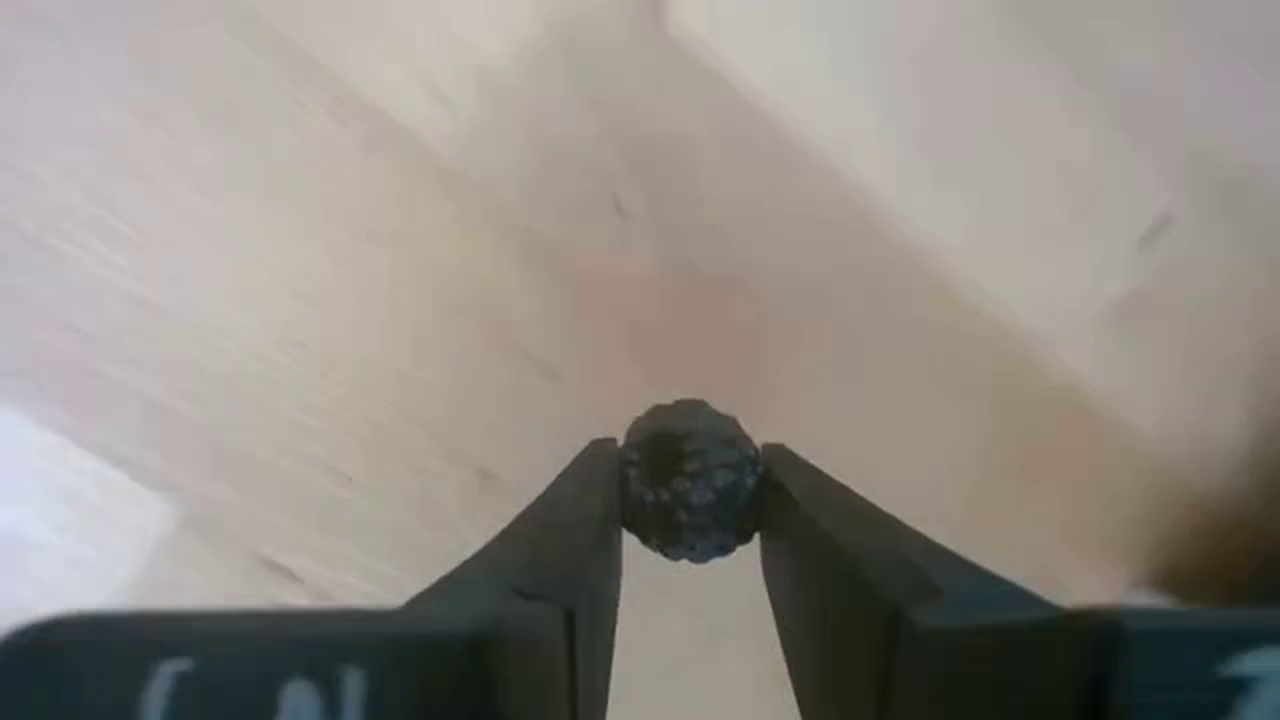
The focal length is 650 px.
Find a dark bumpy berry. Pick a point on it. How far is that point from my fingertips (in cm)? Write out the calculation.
Where the fingertips would meet: pixel (701, 468), depth ≈ 10.9 cm
Dark bumpy berry: pixel (689, 481), depth ≈ 9.3 cm
Forward = object depth − fingertip depth = 9.3 − 10.9 = -1.6 cm
Right of the fingertips ≈ -0.3 cm
Down from the fingertips ≈ -0.1 cm
Total distance = √(forward² + right² + down²) = √((-1.6)² + (-0.3)² + (-0.1)²) = 1.6 cm
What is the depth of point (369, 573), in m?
0.137
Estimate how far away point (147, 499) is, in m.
0.133
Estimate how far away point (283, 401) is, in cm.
13.0
